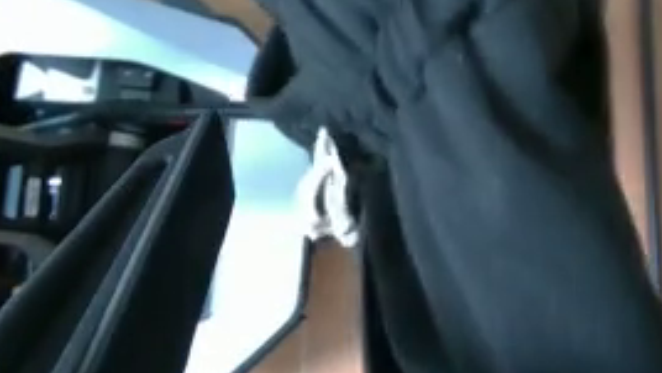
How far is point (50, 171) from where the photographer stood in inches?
37.91

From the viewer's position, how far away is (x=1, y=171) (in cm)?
94.1

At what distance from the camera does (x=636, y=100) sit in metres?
1.161

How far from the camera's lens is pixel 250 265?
953mm

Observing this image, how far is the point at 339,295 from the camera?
3.907 feet

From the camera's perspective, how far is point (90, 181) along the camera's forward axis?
1005mm

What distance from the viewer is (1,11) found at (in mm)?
1017
